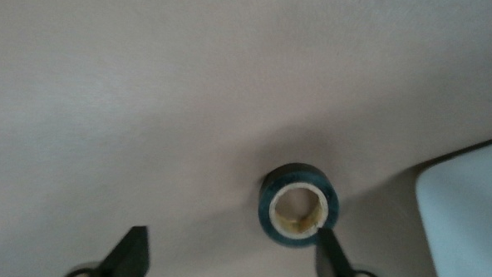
> Looking at the gripper, is the tape roll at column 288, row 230 off to its left or its right?
Pretty sure it's right.
> What advance is still needed to bring the fingertips level with the tape roll?
About 42 mm along the axis.
